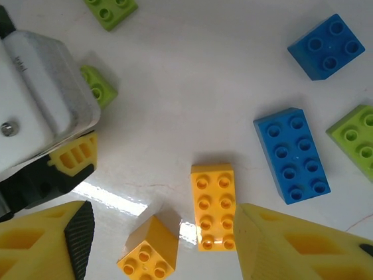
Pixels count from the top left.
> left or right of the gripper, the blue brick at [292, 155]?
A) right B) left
A
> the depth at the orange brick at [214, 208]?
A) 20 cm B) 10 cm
A
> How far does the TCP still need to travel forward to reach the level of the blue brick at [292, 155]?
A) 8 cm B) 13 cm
A
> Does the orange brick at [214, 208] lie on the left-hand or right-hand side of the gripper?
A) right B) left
A
